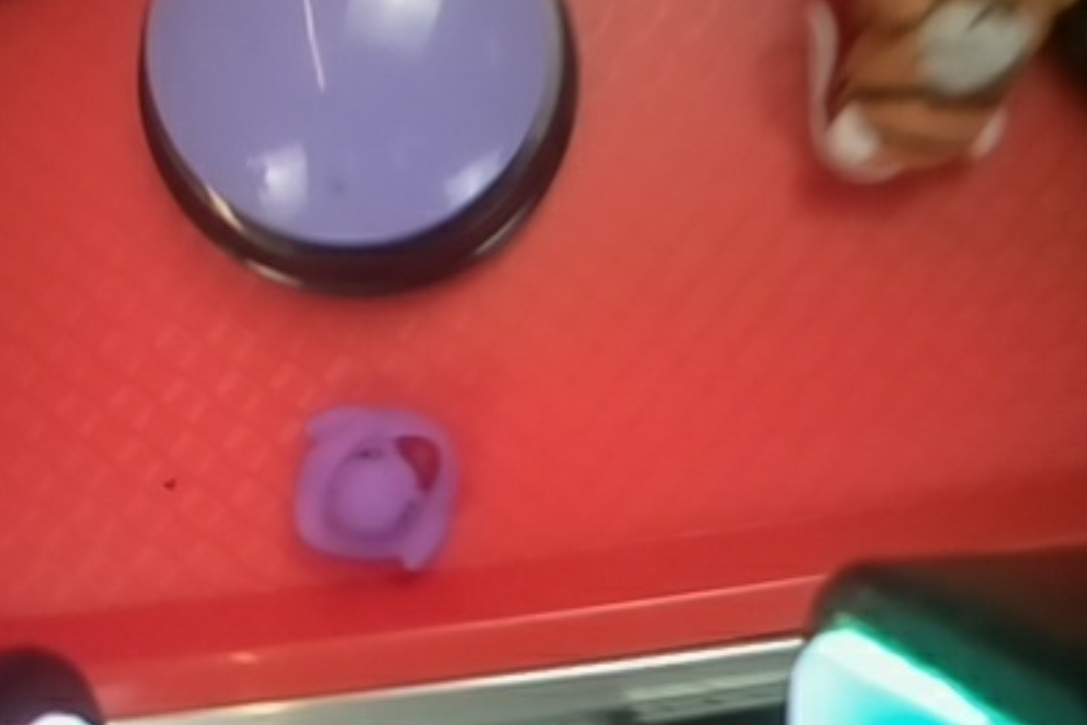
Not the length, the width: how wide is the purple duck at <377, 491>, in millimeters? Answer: That'd be about 31 millimeters.
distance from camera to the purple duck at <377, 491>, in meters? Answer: It's about 0.173 meters away.
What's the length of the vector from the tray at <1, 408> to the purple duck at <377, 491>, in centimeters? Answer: Around 8.3 centimeters, point to point.
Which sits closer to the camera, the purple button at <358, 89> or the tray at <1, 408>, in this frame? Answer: I'd say the purple button.
